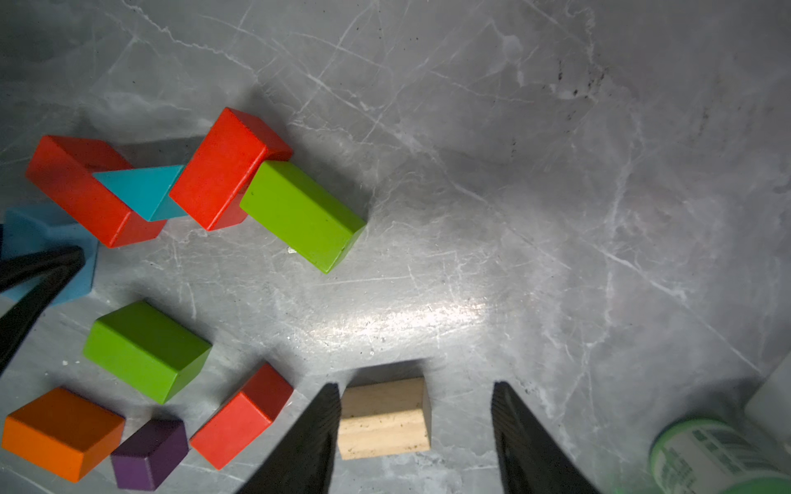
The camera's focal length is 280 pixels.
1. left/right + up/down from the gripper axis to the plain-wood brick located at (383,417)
Left by 1.3 cm, down by 8.3 cm.
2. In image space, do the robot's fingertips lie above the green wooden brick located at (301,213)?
Nope.
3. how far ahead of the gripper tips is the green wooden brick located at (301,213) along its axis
7.8 cm.
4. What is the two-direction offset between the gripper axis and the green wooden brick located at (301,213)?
Left by 5.6 cm, up by 3.4 cm.
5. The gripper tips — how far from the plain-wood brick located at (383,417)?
9.7 cm.
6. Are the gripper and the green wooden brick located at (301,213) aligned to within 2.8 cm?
Nope.
